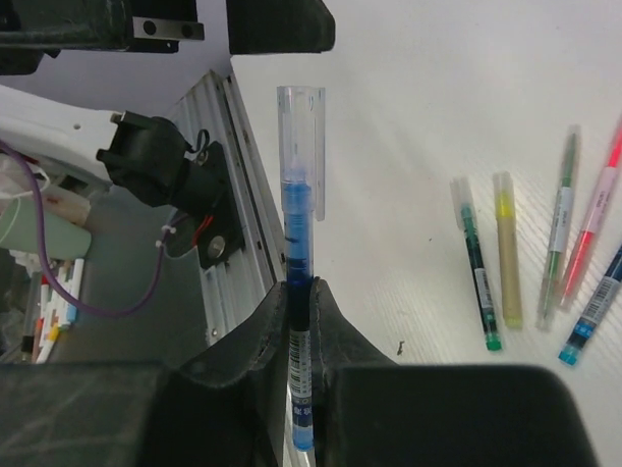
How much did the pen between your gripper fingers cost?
I can't tell its price from the photo.
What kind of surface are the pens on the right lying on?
They are lying on a plain, whitish flat surface, like a tabletop.
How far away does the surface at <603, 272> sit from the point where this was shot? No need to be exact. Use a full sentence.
The range from the camera to the surface at <603, 272> is 25 cm.
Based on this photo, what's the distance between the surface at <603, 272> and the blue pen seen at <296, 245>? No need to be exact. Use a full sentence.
Going straight from the surface at <603, 272> to the blue pen seen at <296, 245> covers 22 cm.
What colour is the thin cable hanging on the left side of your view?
The thin cable on the left is purple.
